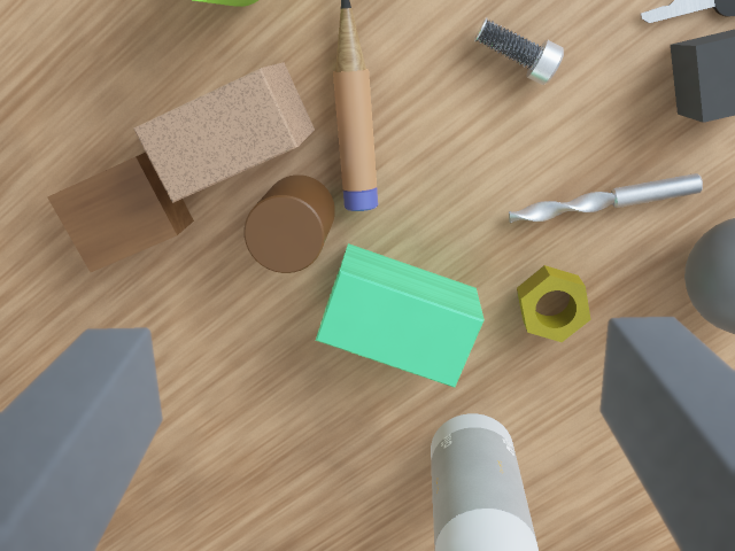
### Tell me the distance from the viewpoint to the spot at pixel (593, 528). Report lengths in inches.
About 16.8 inches.

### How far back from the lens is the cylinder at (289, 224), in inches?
About 12.9 inches.

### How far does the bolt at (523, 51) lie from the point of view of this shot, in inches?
About 13.0 inches.

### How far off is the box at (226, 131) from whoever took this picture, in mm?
About 306 millimetres.

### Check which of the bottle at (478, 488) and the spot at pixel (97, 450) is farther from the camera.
The bottle at (478, 488).

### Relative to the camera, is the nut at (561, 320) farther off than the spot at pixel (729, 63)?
Yes.

